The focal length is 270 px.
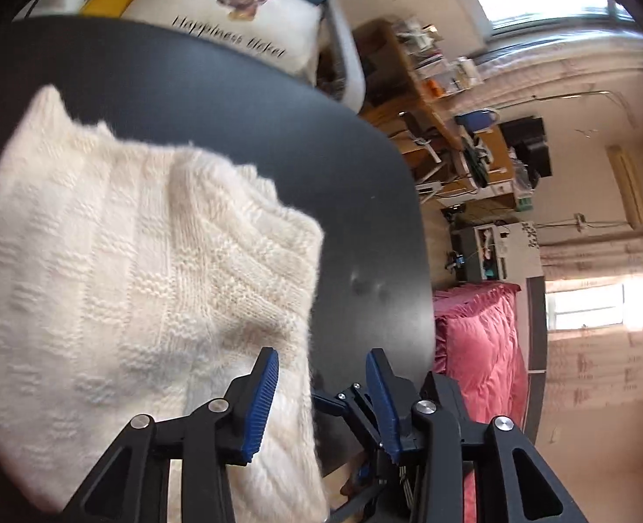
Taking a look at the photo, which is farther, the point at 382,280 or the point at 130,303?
the point at 382,280

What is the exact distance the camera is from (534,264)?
180.8 cm

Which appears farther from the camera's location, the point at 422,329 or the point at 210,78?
the point at 422,329

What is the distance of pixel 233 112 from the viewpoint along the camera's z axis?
0.25m

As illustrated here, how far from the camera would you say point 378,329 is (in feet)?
1.15

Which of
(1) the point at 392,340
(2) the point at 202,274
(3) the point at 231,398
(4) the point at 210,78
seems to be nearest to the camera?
(3) the point at 231,398

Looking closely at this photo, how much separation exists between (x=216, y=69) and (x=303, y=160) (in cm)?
16.5

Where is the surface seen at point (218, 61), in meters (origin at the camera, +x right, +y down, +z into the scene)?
(-0.126, -0.250, 0.245)

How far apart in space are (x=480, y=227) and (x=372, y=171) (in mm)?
2197

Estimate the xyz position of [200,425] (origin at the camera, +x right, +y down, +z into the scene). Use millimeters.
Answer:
(-37, 50, 64)

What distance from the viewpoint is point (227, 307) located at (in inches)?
7.00

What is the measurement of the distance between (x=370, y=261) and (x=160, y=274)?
0.27m

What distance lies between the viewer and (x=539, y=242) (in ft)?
6.12

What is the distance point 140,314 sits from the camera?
0.13 metres

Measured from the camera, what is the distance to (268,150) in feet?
0.91

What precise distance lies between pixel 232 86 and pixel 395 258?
337 mm

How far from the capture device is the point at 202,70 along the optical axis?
0.750 ft

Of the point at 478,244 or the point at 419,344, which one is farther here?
the point at 478,244

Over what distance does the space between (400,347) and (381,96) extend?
3.886 feet

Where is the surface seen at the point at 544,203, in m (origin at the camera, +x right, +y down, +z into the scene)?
(2.081, -0.592, 1.819)

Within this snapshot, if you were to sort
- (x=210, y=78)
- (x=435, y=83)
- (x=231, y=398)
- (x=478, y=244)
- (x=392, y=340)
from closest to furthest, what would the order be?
(x=231, y=398), (x=210, y=78), (x=392, y=340), (x=435, y=83), (x=478, y=244)

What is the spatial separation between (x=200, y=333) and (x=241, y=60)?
0.34 m

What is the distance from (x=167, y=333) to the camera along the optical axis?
144 mm
